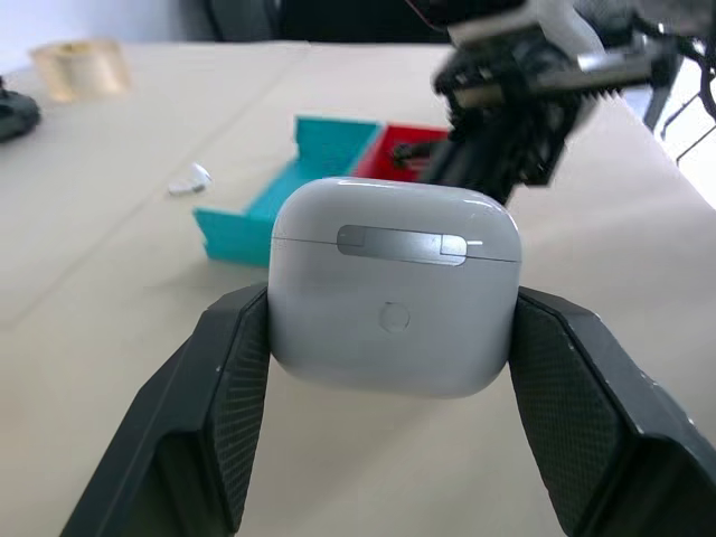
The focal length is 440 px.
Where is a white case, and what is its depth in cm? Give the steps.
Location: (395, 285)
Endpoints: (269, 274), (516, 299)
Size in the image = √((516 - 269)² + (299 - 274)²) = 248 px
Physical size ≈ 5.2 cm
Depth = focal length × physical size / size in the image = 440 × 5.2 / 248 = 9.2 cm
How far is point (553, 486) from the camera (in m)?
0.073
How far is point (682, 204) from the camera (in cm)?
37.8
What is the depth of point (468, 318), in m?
0.089
